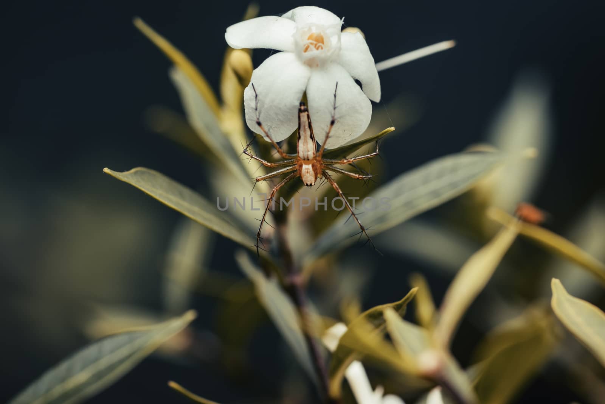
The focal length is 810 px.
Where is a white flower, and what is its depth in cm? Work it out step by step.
Location: (308, 74)
Endpoints: (238, 23), (369, 119)
Apparent size = √((369 - 238)² + (119 - 23)²) = 162 px
True size ≈ 2.2 cm
Depth = focal length × true size / apparent size = 810 × 2.2 / 162 = 11.0 cm
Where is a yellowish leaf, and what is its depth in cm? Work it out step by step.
Location: (183, 201)
Endpoints: (105, 168), (253, 241)
Apparent size = √((253 - 105)² + (241 - 168)²) = 165 px
True size ≈ 2.3 cm
Depth = focal length × true size / apparent size = 810 × 2.3 / 165 = 11.3 cm
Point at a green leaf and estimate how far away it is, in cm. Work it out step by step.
Location: (408, 198)
Endpoints: (305, 254), (499, 154)
Apparent size = √((499 - 305)² + (254 - 154)²) = 218 px
True size ≈ 3.6 cm
Depth = focal length × true size / apparent size = 810 × 3.6 / 218 = 13.4 cm
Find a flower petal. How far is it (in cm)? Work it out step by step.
Location: (276, 95)
Endpoints: (265, 139), (287, 52)
Apparent size = √((287 - 265)² + (139 - 52)²) = 90 px
True size ≈ 1.2 cm
Depth = focal length × true size / apparent size = 810 × 1.2 / 90 = 10.8 cm
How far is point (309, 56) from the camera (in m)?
0.11
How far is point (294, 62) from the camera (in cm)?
10.7
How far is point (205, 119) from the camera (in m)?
0.14
